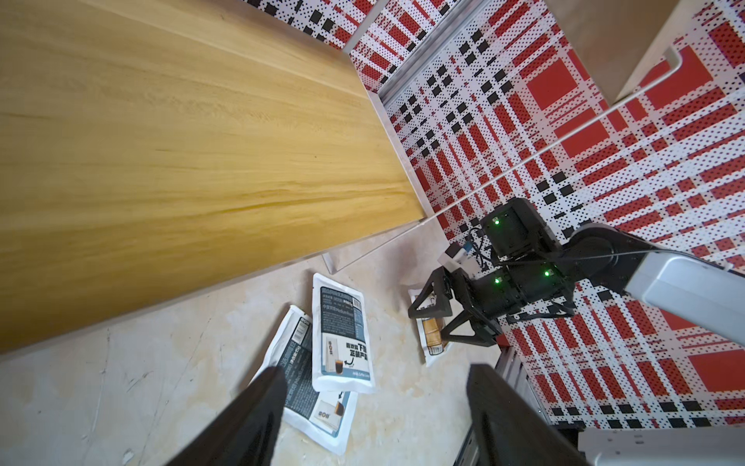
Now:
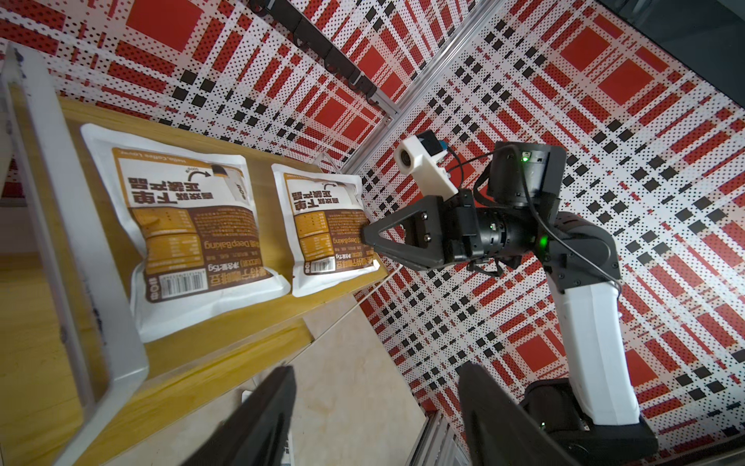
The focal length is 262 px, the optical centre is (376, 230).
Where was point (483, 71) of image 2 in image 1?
out of view
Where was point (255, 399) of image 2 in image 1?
on the gripper
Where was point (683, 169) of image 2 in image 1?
out of view
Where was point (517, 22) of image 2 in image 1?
out of view
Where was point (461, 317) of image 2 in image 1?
hidden
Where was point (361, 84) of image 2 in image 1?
out of view
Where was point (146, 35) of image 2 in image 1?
out of view
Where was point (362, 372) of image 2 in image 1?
hidden
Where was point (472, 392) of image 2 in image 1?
on the gripper
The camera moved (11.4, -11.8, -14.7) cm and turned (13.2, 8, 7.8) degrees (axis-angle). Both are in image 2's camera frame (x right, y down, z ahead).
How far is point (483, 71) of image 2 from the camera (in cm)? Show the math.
Match in image 1: out of view, so can't triangulate
Estimated depth ≈ 70.3 cm
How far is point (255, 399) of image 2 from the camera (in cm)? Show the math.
Match in image 1: it moves with the camera, so can't triangulate
Estimated depth ≈ 7.6 cm
